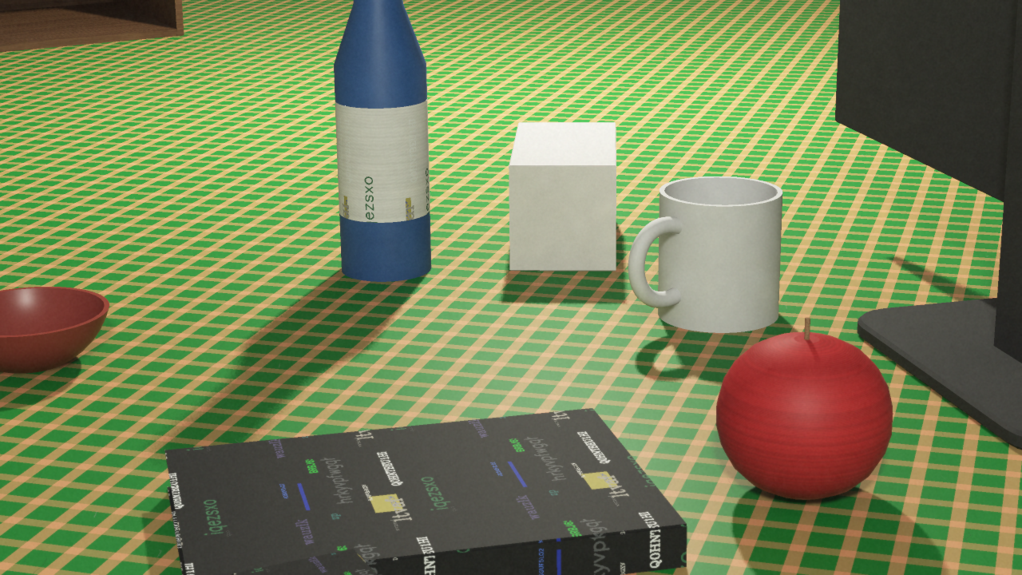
Between the box seen at x=563, y=196 and pixel x=750, y=456, the greater distance from the camera belongs to the box seen at x=563, y=196.
The depth at the mug seen at x=713, y=255 is 42.8 inches.
The real-world distance between the box seen at x=563, y=196 and the mug seen at x=713, y=255 is approximately 6.1 inches.
The direct distance between pixel x=303, y=513 and pixel x=152, y=259 works out to 19.5 inches.
